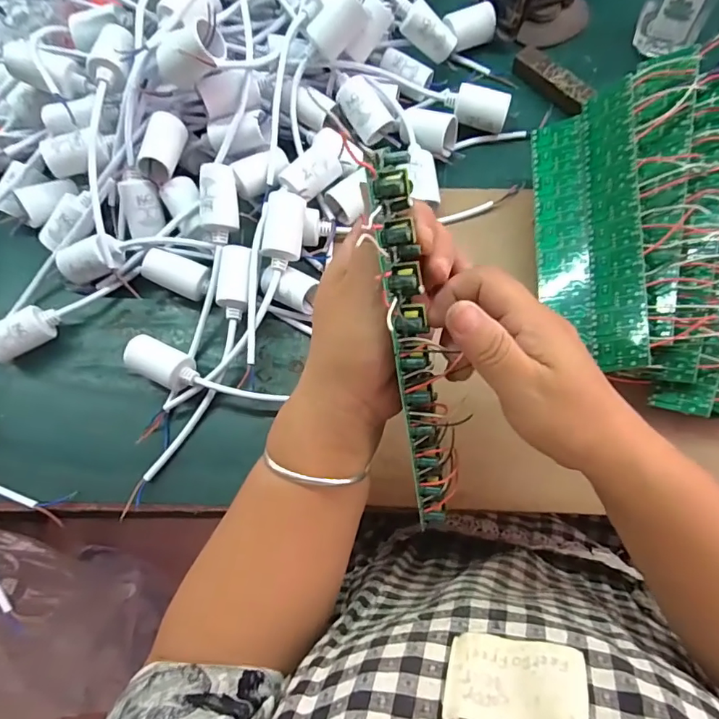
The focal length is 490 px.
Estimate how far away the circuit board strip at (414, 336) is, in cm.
25.9
